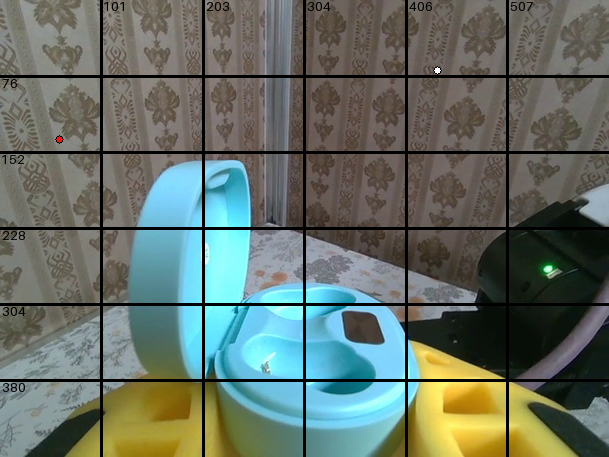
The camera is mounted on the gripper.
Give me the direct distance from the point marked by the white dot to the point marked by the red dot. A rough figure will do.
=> Roughly 0.60 metres.
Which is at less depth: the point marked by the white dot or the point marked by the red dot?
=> Closer: the point marked by the red dot
